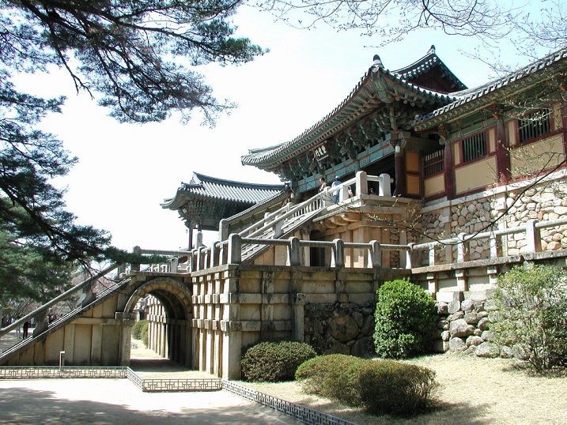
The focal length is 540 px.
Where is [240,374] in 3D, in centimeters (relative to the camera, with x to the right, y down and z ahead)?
(-108, 403, 1345)

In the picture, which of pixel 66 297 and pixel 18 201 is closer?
pixel 18 201

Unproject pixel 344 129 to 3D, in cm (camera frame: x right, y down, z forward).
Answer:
(229, -311, 2034)

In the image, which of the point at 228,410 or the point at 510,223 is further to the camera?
the point at 510,223

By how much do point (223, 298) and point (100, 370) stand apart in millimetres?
4415

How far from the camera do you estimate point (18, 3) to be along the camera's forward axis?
27.2 feet

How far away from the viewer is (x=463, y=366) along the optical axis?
11312 millimetres

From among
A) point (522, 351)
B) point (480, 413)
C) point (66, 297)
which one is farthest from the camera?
point (66, 297)

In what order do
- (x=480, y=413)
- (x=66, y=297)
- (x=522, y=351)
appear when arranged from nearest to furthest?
1. (x=480, y=413)
2. (x=522, y=351)
3. (x=66, y=297)

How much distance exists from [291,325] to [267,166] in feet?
44.2

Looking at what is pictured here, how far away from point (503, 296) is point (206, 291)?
28.4ft

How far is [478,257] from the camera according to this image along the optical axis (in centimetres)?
1534

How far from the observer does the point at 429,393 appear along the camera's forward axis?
8953mm

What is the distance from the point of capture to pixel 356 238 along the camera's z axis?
57.3 ft

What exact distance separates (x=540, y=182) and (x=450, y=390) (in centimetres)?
562

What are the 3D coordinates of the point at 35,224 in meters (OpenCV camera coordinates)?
(-3.94, 0.20, 8.59)

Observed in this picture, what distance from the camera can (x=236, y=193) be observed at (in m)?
36.2

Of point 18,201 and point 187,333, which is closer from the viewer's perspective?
point 18,201

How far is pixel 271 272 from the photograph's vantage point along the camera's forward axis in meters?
14.0

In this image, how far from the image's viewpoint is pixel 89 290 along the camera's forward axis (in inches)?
661

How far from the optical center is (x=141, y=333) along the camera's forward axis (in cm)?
3253

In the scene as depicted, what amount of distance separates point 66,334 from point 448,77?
16.5 meters

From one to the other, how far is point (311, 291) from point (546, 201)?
6.42 m
